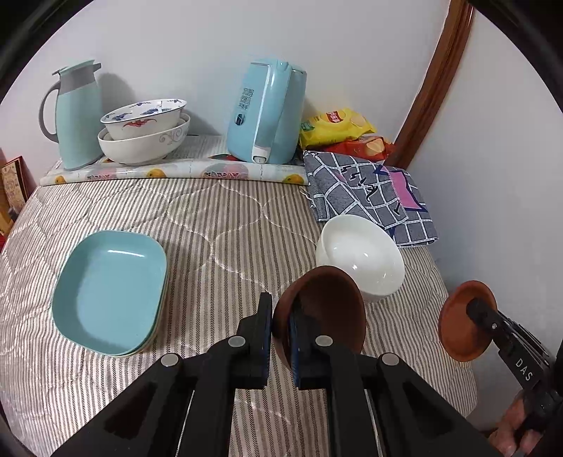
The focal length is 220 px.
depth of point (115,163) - 30.9 centimetres
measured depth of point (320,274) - 12.2 centimetres
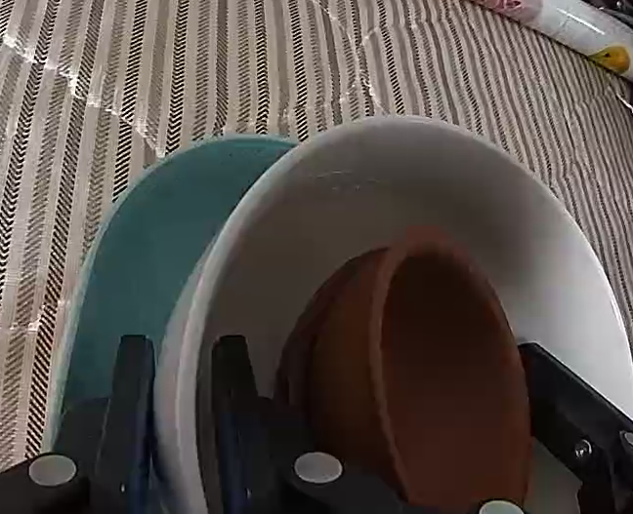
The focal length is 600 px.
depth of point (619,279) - 28.9 centimetres
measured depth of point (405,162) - 13.2 centimetres
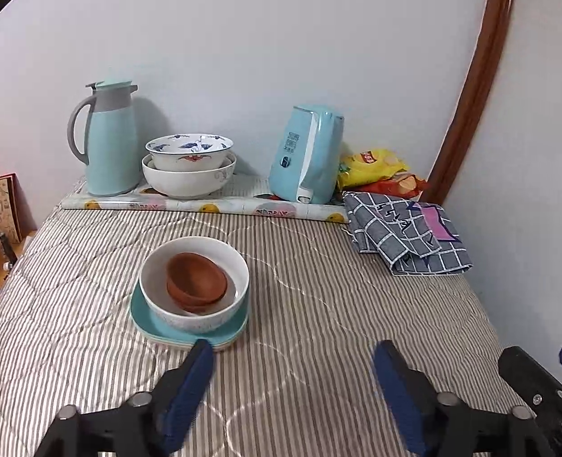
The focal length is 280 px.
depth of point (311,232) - 52.0 centimetres
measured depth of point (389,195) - 55.5 centimetres
